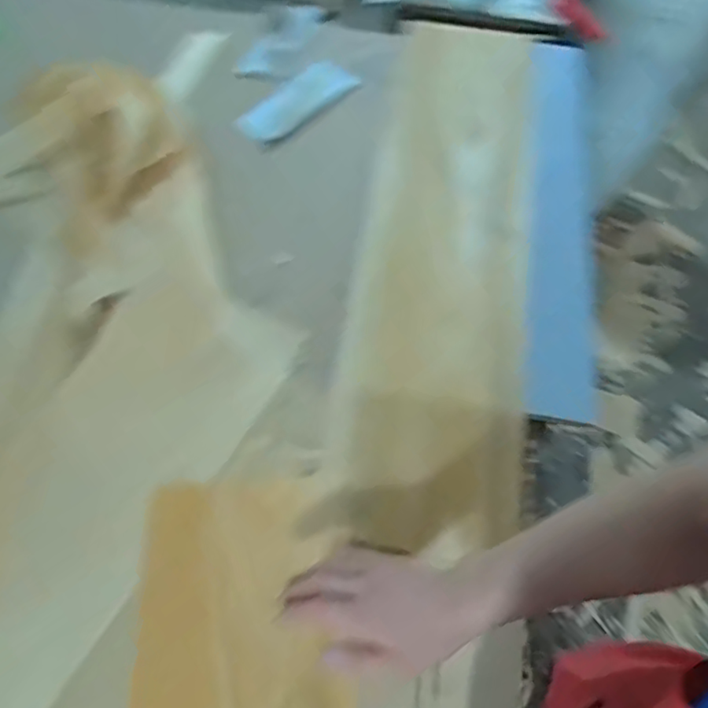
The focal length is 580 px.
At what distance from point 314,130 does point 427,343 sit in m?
0.48

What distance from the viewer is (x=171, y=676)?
59.6 cm

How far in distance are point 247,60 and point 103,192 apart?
45.4 cm

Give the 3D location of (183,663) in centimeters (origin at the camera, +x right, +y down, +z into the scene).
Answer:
(-17.7, 32.2, 60.4)

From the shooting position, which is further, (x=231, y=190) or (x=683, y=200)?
(x=683, y=200)

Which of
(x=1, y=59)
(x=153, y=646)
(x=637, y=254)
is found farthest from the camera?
(x=637, y=254)

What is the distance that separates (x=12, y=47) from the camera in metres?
1.38

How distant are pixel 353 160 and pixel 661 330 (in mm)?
1211

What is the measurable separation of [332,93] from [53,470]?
0.77 m

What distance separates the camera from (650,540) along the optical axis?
40.6 cm

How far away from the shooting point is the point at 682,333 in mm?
1704

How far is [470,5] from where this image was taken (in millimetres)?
1358

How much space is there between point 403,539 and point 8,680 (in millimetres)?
460

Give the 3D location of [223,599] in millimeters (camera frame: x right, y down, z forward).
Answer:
(-145, 272, 642)

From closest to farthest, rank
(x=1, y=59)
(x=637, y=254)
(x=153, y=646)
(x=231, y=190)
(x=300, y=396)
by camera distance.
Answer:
(x=153, y=646) → (x=300, y=396) → (x=231, y=190) → (x=1, y=59) → (x=637, y=254)

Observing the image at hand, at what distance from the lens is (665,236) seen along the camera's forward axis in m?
1.79

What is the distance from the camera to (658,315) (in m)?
1.72

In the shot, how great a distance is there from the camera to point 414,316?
77.5 centimetres

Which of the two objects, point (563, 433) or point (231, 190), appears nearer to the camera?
point (231, 190)

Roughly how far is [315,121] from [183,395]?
573mm

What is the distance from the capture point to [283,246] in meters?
0.85

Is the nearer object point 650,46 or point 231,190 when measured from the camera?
point 231,190

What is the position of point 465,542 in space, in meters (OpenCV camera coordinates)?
(0.132, 0.223, 0.688)
